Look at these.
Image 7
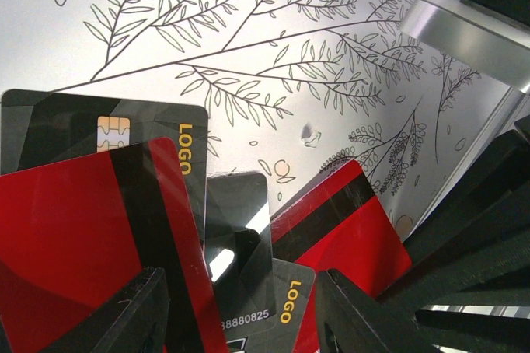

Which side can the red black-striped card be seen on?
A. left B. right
A.
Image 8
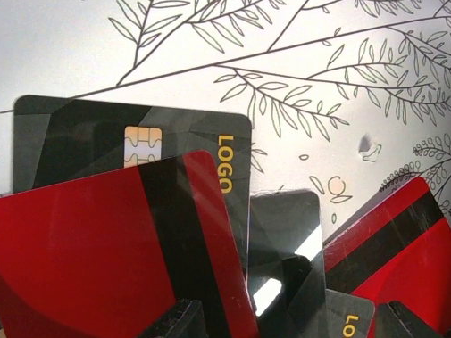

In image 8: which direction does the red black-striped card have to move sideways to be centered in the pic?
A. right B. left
A.
